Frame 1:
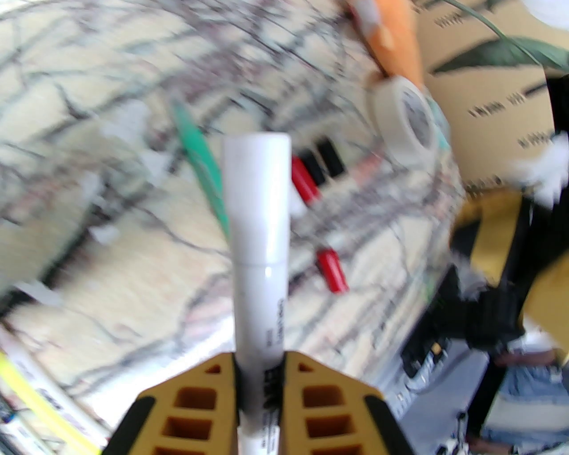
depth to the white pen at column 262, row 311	7 centimetres
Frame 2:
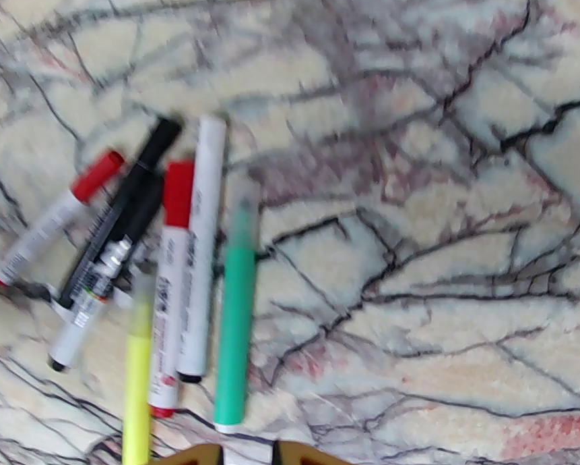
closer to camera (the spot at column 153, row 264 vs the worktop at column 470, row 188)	the worktop at column 470, row 188
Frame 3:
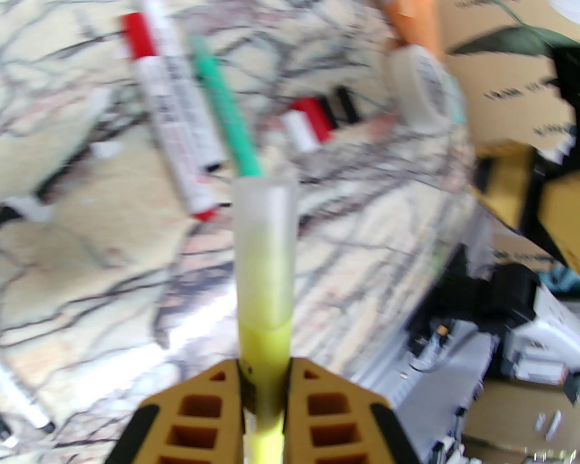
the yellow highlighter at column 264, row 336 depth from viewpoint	7 centimetres
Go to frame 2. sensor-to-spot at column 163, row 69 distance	28 centimetres
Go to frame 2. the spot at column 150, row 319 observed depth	24 centimetres
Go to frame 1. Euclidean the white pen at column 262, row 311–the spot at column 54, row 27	24 centimetres
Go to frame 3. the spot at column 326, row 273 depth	24 centimetres
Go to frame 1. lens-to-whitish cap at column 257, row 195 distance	7 centimetres
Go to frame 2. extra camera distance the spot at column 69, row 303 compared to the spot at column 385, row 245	4 centimetres
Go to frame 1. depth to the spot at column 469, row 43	36 centimetres
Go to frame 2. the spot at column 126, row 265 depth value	26 centimetres
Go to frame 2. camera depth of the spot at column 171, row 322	23 centimetres
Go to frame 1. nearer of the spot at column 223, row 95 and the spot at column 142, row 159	the spot at column 142, row 159
